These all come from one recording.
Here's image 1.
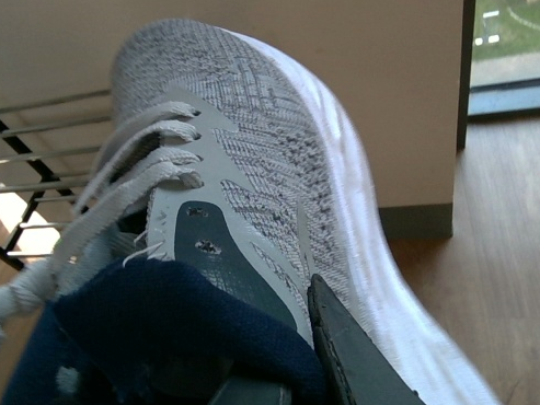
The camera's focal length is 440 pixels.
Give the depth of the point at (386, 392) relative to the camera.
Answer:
6.5 cm
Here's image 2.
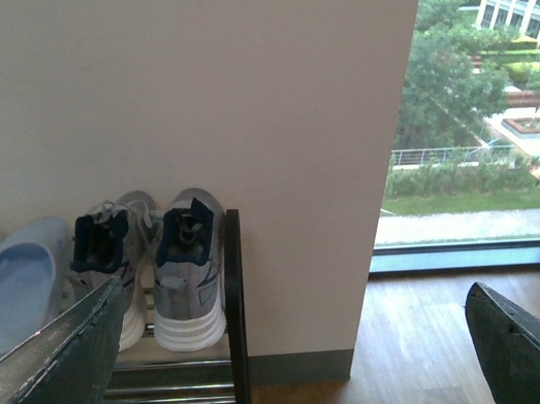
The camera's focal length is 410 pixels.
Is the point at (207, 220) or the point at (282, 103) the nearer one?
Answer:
the point at (207, 220)
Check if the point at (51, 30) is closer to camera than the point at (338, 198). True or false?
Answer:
true
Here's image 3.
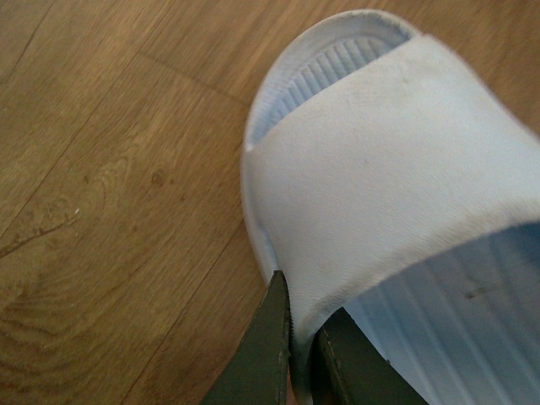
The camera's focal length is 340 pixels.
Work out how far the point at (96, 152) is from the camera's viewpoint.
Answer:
19.7 cm
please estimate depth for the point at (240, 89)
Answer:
19.1 cm
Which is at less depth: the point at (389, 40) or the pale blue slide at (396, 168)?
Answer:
the pale blue slide at (396, 168)
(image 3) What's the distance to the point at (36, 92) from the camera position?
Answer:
21.5 cm
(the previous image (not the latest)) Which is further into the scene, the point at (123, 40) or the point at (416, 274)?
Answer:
the point at (416, 274)
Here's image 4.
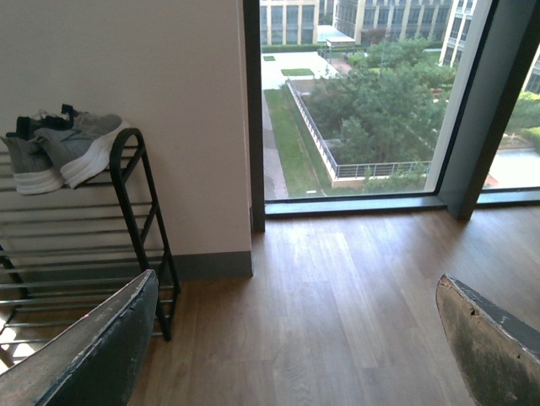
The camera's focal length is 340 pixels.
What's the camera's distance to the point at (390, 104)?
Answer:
121.6 cm
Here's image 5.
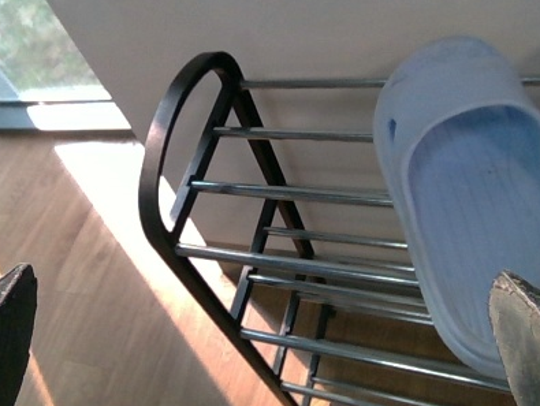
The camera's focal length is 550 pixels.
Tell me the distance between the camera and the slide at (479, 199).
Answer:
33.2 cm
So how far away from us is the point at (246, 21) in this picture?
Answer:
44.7 cm
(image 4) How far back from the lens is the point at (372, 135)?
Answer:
127.9 cm
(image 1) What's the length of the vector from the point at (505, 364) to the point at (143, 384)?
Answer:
77.6 cm
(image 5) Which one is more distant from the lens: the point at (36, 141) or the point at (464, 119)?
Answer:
the point at (36, 141)
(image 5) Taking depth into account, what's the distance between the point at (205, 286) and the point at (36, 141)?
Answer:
108.9 cm
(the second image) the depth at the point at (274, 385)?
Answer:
96.6 cm
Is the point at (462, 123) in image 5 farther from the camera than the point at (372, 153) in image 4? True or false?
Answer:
false
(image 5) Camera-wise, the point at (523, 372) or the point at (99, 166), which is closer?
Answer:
the point at (523, 372)
